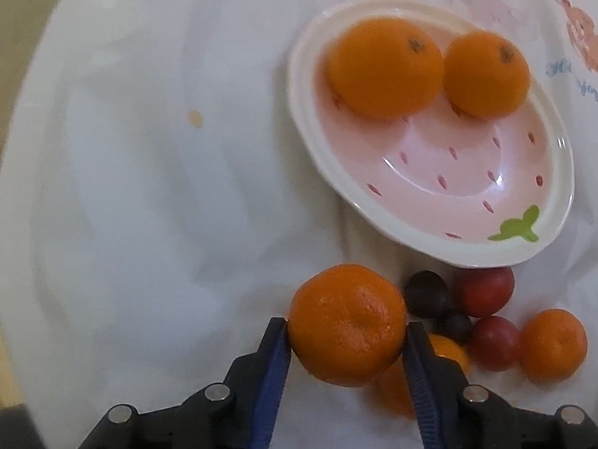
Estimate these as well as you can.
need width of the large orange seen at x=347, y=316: Approximately 3.9 centimeters
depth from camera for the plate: Approximately 19.6 centimeters
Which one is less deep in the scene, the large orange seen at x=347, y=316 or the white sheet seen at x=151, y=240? The large orange
